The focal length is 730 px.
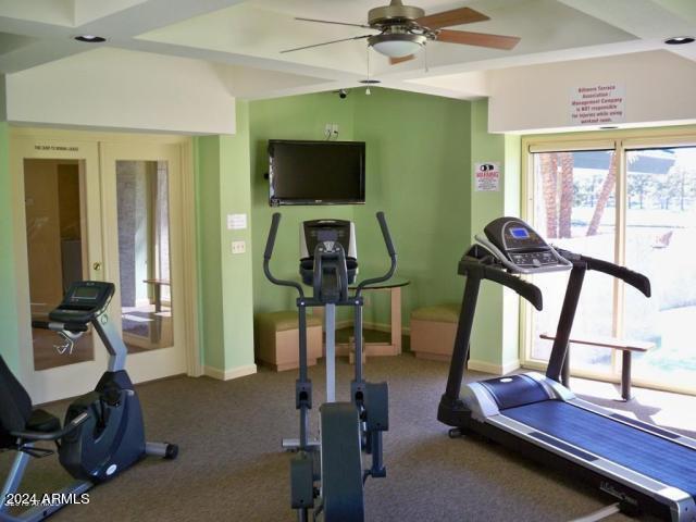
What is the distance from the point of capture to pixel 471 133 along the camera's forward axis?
6.63 m

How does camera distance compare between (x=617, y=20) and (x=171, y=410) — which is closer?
(x=617, y=20)

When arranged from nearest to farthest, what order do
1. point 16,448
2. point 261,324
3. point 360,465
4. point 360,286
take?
1. point 360,465
2. point 16,448
3. point 360,286
4. point 261,324

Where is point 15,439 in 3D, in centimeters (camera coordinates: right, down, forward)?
(-170, 91, 373)

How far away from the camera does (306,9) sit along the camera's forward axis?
4.54m

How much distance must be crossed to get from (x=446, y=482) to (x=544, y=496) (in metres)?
0.56

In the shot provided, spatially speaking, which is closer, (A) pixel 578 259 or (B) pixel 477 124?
(A) pixel 578 259

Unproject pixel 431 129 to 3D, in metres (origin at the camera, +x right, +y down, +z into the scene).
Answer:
(0.86, -1.35, 7.53)

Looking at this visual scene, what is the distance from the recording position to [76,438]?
4.01 meters

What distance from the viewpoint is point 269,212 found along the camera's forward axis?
741 cm

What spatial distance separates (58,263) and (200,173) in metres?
1.43

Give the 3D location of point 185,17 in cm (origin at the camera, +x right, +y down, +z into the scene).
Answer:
(-74, -111, 334)

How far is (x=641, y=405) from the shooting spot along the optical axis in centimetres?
557

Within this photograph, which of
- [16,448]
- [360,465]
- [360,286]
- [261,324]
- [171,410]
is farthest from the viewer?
[261,324]

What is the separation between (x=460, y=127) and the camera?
727cm

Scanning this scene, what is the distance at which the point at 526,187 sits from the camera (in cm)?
650

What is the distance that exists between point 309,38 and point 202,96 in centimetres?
156

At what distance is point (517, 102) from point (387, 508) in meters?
3.56

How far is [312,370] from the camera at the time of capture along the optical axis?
666 centimetres

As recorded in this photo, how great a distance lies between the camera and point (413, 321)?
7098mm

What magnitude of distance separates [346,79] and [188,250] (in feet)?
7.28

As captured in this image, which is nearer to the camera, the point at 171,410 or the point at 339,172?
the point at 171,410

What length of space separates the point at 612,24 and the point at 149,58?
3.56m
